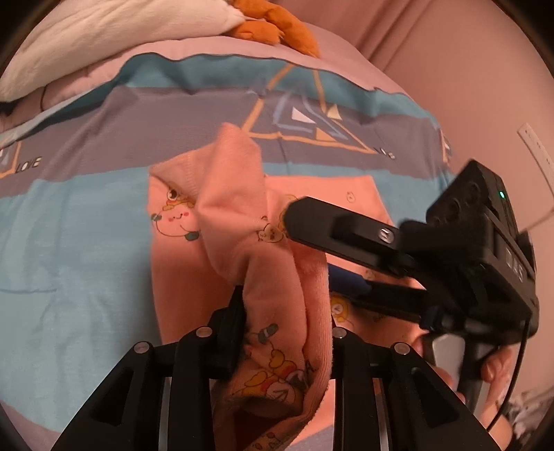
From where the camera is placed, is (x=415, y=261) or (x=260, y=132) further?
(x=260, y=132)

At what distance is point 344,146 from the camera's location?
0.29 m

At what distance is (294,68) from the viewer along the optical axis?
247 millimetres

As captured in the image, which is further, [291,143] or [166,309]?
[291,143]

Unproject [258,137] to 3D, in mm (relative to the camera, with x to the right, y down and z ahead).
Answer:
(-20, -119, 233)

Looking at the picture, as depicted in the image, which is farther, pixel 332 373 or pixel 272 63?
pixel 272 63

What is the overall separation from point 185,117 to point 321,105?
232 mm

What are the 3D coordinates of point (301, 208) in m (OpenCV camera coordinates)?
(0.011, -0.012, 0.088)

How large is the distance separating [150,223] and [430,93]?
124.7 centimetres

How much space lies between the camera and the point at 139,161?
0.17m

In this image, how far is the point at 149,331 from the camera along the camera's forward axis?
0.11 metres

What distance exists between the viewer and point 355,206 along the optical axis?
0.721 ft

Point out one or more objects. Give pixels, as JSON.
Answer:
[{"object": "small peach garment", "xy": [215, 222]}]

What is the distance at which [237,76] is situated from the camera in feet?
0.78

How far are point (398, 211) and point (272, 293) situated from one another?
0.25 metres

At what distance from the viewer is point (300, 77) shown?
26.1 cm

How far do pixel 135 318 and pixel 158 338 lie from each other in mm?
20

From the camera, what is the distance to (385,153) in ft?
1.08
